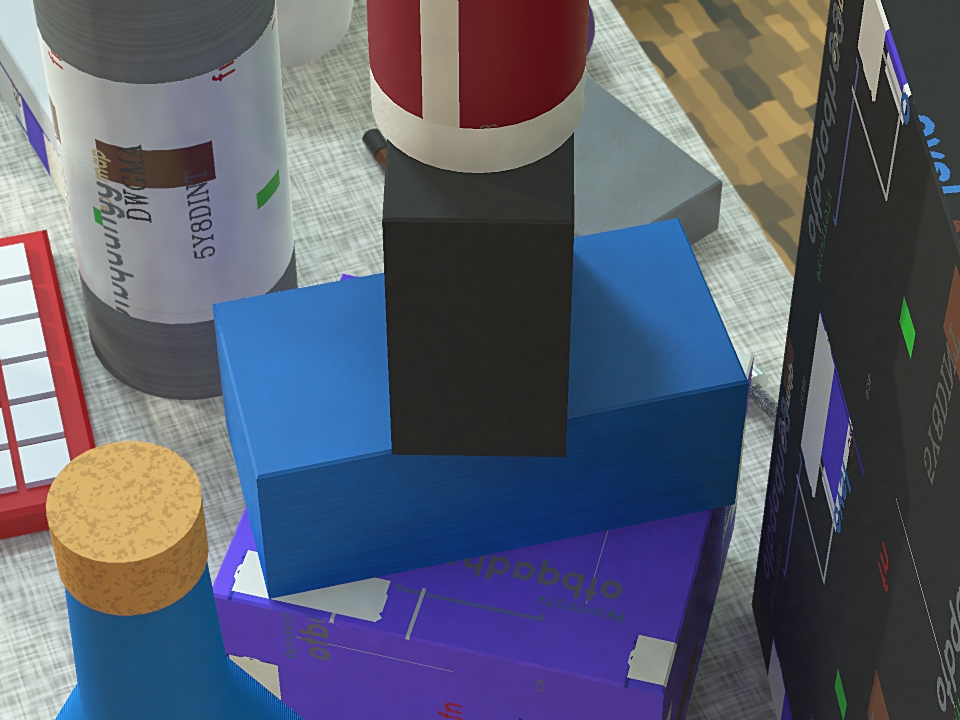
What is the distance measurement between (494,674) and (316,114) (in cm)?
34.4

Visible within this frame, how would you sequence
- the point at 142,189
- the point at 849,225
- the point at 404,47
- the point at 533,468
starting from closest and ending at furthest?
the point at 404,47 < the point at 849,225 < the point at 533,468 < the point at 142,189

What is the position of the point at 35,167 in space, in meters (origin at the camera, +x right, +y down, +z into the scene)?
(-0.169, -0.073, 0.995)

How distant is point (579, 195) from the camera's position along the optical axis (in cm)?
94.8

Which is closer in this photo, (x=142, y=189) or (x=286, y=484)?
(x=286, y=484)

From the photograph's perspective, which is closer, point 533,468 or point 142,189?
point 533,468

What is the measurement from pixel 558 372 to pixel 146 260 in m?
0.235

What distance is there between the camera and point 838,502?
0.706 meters

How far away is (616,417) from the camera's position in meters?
0.716

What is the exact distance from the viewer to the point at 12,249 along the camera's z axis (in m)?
0.943

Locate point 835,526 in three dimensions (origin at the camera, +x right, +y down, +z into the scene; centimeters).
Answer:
(9.7, 4.5, 71.3)

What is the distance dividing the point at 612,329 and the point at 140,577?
0.847 ft

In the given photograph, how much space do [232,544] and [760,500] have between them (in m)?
0.216

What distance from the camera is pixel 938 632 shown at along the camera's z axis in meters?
0.607

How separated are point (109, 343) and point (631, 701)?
27.3 cm

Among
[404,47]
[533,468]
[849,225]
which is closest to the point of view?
[404,47]

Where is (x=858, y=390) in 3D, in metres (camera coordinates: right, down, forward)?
(0.097, 0.008, 0.669)

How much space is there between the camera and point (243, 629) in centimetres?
74.8

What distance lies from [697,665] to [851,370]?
17.7 centimetres

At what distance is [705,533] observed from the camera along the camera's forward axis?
754mm

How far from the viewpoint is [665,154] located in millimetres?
962

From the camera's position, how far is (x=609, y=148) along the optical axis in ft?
3.162
